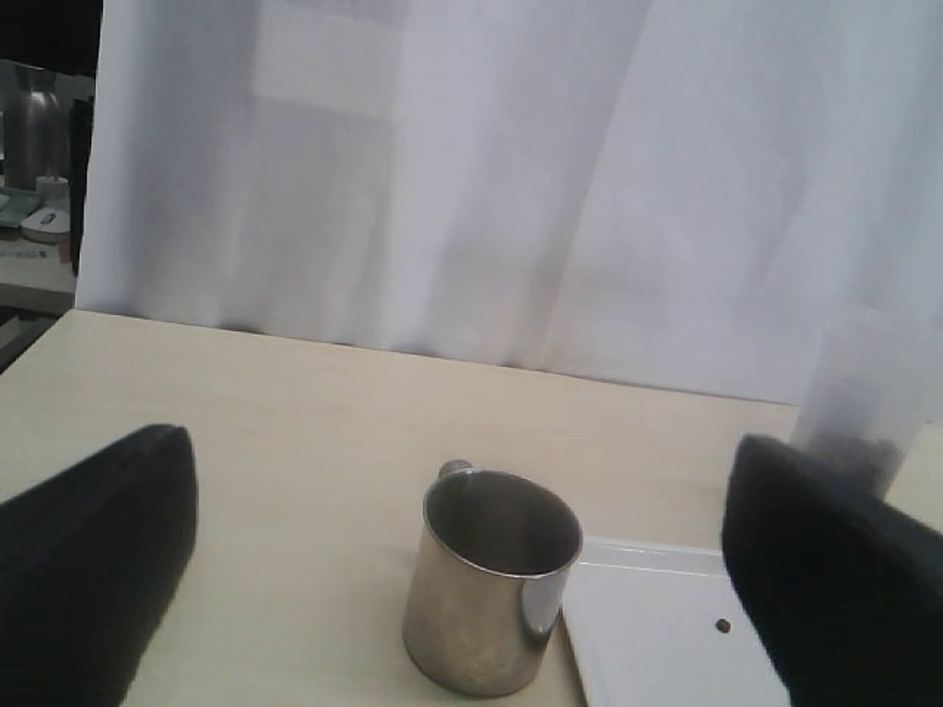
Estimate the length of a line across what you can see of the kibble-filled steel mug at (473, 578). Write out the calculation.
True size ≈ 7.3 cm
Edge pixels: (419, 560), (559, 607)
Apparent size = √((559 − 419)² + (607 − 560)²) = 148 px
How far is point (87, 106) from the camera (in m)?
0.70
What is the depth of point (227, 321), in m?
0.69
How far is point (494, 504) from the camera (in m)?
0.41
